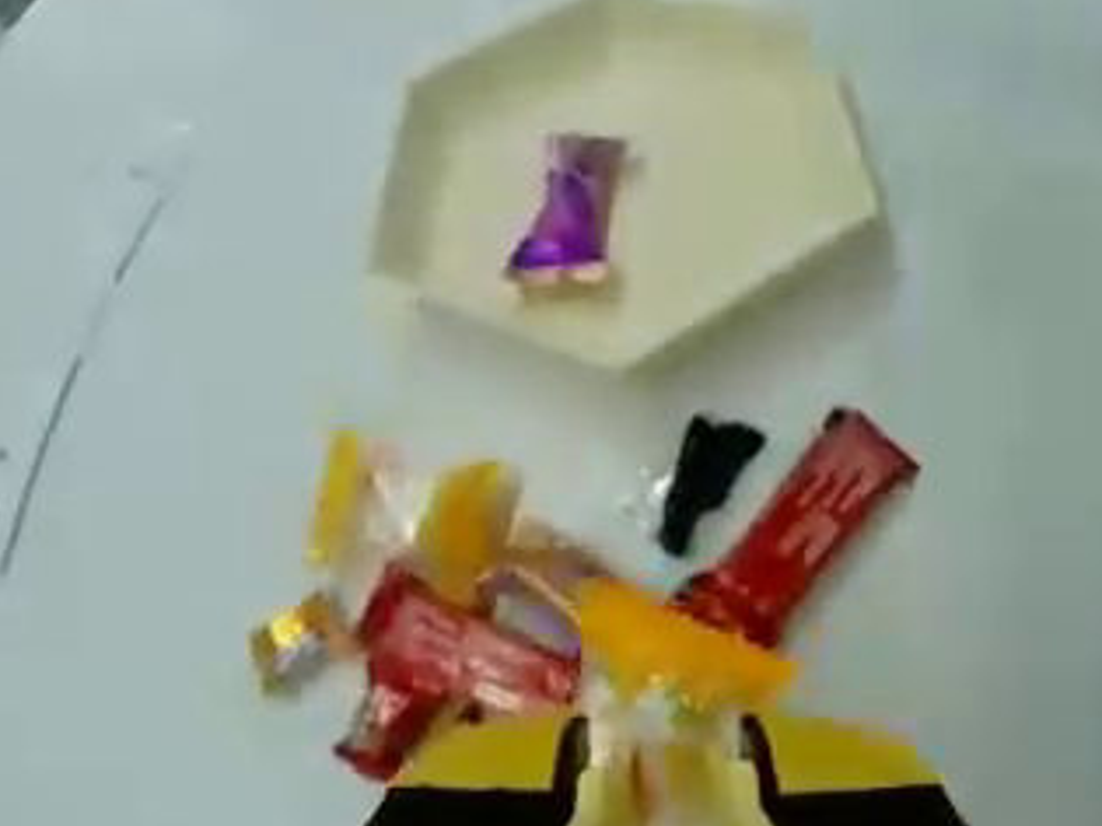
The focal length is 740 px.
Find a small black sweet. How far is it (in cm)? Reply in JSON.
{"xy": [708, 474], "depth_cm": 25.0}
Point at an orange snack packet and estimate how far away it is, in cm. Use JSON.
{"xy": [669, 656], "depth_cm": 14.0}
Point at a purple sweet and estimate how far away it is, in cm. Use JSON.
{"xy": [564, 208], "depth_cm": 28.2}
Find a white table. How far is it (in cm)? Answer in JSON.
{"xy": [1058, 453], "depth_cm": 24.6}
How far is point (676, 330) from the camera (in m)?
0.246
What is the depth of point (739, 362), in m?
0.275
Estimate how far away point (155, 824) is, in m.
0.210
